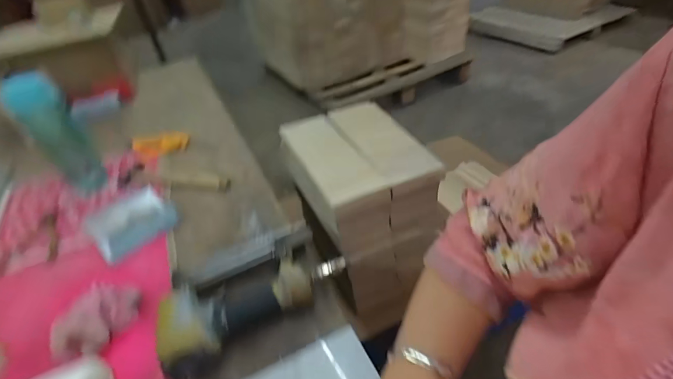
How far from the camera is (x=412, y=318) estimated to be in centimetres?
32.0

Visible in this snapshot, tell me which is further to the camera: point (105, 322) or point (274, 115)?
point (274, 115)

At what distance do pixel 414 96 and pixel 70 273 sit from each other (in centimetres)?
199.8

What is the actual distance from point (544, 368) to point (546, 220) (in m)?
0.103

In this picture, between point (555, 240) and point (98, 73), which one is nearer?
point (555, 240)

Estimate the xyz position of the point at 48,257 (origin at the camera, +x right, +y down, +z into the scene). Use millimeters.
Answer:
(-501, 118, 607)

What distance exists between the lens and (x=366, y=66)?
2.543m

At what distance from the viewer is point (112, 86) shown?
1069mm

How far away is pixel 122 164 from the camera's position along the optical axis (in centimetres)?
80.6

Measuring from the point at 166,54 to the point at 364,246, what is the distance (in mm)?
2039

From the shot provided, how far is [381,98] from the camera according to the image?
7.034 ft

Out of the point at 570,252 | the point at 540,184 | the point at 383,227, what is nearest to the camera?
the point at 570,252

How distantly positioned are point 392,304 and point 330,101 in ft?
5.267

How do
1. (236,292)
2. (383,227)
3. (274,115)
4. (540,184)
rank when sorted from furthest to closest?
1. (274,115)
2. (383,227)
3. (236,292)
4. (540,184)

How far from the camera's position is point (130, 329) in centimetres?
48.3

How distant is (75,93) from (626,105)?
1277 millimetres

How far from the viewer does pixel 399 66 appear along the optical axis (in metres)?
2.319

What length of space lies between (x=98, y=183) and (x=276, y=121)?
4.148ft

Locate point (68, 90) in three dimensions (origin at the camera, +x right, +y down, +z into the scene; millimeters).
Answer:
(-779, -289, 1015)

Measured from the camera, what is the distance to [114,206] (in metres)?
0.665

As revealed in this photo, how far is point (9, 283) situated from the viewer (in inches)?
22.95

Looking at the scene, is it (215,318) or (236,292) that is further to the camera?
(236,292)

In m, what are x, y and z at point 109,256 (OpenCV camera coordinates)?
(-0.367, 0.108, 0.565)
